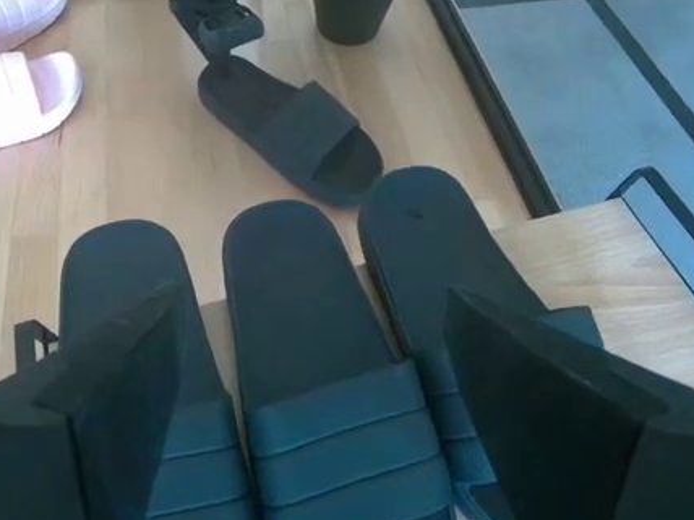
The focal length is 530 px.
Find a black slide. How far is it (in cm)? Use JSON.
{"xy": [344, 449], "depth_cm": 20.8}
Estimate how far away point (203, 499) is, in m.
0.200
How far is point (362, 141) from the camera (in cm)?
55.3
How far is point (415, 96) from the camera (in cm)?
62.4
